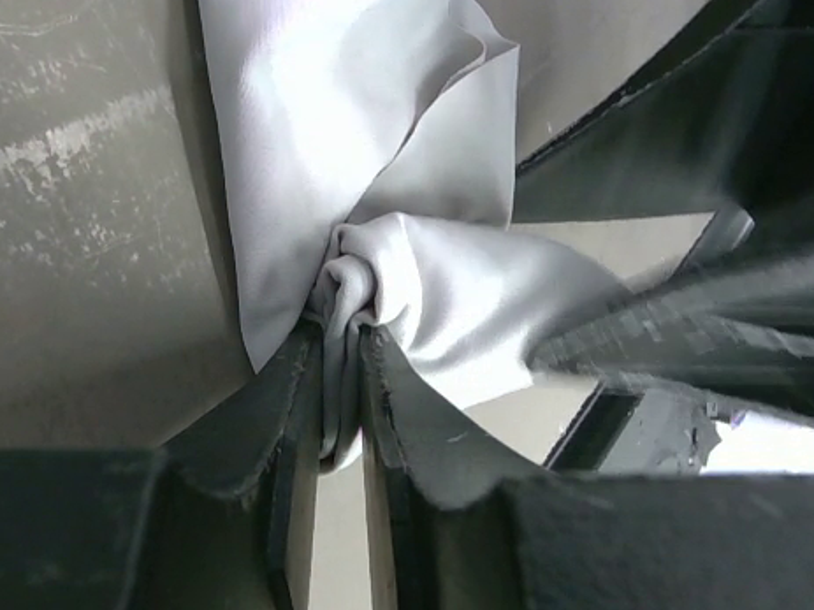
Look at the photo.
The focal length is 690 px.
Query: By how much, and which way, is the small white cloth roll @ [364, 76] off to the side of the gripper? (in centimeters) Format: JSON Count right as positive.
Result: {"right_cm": 0.5}
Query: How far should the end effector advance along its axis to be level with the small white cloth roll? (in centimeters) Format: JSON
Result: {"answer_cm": 4.0}
